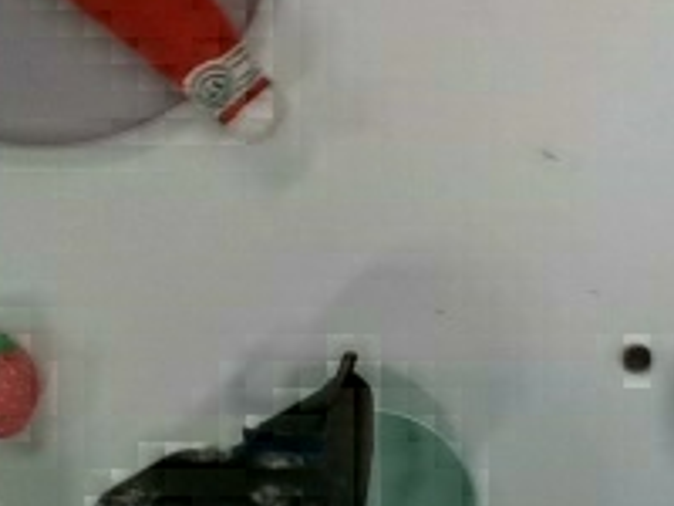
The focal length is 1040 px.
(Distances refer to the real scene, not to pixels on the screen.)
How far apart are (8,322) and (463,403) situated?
0.24 m

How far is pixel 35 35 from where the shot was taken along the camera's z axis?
1.650ft

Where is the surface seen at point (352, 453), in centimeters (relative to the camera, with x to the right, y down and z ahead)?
(0.2, 2.5, 13.1)

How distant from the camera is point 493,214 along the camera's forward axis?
0.55m

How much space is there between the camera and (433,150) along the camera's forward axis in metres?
0.54

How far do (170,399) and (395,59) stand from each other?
0.21 m

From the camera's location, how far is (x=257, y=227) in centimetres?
55.1

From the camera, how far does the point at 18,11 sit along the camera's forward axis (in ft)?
1.64

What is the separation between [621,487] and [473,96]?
0.703 feet

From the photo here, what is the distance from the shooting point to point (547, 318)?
54.1cm

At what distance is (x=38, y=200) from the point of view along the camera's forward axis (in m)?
0.54

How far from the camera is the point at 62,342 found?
0.55 meters

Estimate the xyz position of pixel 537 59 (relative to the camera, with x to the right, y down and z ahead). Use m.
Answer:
(0.102, -0.099, 0.520)

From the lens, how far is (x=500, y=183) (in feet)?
1.79

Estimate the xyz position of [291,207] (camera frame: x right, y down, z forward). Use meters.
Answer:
(-0.024, -0.024, 0.548)

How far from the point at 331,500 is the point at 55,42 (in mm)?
429

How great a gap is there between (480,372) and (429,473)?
2.29 inches

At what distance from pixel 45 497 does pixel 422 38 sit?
30.6 cm
